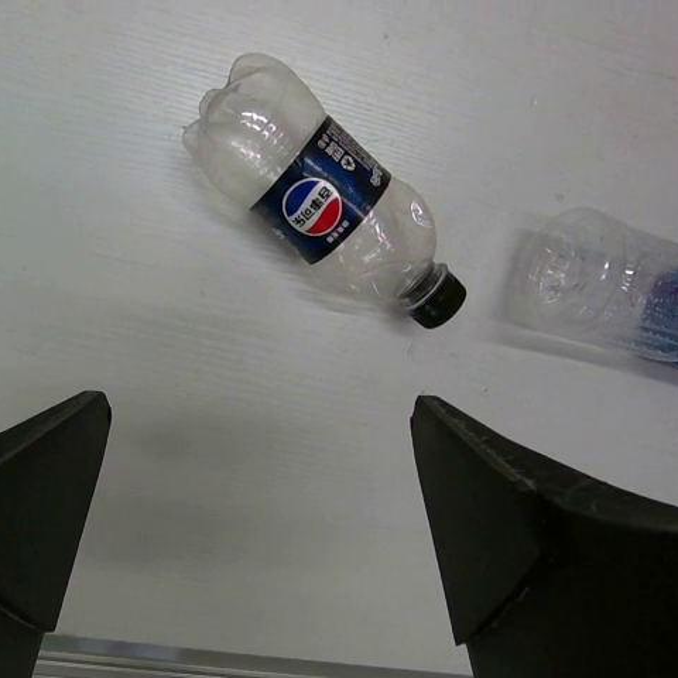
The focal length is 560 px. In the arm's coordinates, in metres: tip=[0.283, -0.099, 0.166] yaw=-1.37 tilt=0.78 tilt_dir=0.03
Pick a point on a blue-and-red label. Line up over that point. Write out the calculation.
Blue-and-red label: pixel (334, 184)
Where the gripper would land: (224, 341)
Gap right in the picture ≈ 0.045 m
Gap up in the picture ≈ 0.075 m
Picture right, in the arm's axes = (cos(yaw), sin(yaw)) = (cos(-1.37), sin(-1.37)) = (0.199, -0.980)
Picture up, in the arm's axes = (-sin(yaw), cos(yaw)) = (0.980, 0.199)
Move = gap right × picture right + gap up × picture up = 0.045 × (0.199, -0.980) + 0.075 × (0.980, 0.199) = (0.082, -0.029) m
New position = tip + move = (0.283, -0.099) + (0.082, -0.029) = (0.365, -0.128) m
Distance to move = √(0.082² + (-0.029)²) = 0.087 m
Lined up already (within 0.02 m)? 0.087 ≥ 0.02, so no
